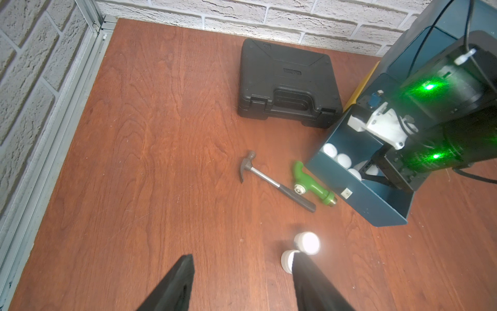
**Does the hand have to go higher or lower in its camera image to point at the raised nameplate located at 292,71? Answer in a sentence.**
It's up.

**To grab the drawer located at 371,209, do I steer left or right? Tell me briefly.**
Right for the drawer located at 371,209.

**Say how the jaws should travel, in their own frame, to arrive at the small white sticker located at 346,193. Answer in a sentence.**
In the end effector's own frame, reaching the small white sticker located at 346,193 takes a move of 20.0 centimeters right, 12.2 centimeters down and 21.6 centimeters forward.

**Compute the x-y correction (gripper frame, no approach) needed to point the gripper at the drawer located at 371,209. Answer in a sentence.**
In the end effector's frame, pointing the fingers straight at the drawer located at 371,209 calls for a shift of 24.2 centimeters right and 14.2 centimeters down.

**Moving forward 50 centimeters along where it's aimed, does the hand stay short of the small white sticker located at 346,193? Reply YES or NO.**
NO.

